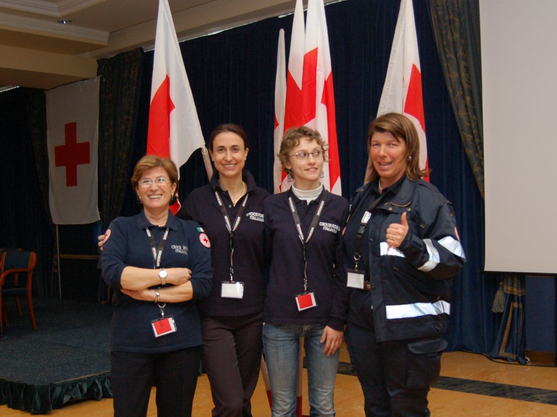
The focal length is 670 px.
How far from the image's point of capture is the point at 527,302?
477 cm

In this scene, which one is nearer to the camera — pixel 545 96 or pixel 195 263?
pixel 195 263

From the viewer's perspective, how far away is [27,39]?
7.57 m

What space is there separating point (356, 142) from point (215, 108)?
1.96m

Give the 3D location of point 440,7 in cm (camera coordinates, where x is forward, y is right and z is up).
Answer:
(525, 126, 156)

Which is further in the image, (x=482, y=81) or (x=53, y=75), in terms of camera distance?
(x=53, y=75)

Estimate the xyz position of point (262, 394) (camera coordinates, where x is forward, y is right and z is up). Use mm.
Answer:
(4308, -108, -1219)

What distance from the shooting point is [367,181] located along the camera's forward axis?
2.55 m

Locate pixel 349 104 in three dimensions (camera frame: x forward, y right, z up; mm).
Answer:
(5926, 632, 915)

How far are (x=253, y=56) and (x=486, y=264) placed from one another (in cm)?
324

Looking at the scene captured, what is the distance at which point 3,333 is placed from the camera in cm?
594

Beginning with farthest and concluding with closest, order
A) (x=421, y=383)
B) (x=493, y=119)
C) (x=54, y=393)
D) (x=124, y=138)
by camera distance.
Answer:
(x=124, y=138) → (x=493, y=119) → (x=54, y=393) → (x=421, y=383)

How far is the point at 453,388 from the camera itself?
423 centimetres

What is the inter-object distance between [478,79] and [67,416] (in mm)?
3711

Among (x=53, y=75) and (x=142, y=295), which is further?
(x=53, y=75)

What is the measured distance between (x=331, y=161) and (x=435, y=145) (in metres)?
2.10

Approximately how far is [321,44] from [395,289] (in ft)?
5.52

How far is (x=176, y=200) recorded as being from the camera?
304 centimetres

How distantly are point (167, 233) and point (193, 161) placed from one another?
5078 mm

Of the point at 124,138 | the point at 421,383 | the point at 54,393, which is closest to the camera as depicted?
the point at 421,383

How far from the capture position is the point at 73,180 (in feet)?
29.2

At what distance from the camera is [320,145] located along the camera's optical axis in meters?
2.56

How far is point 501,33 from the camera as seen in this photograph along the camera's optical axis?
15.9 feet
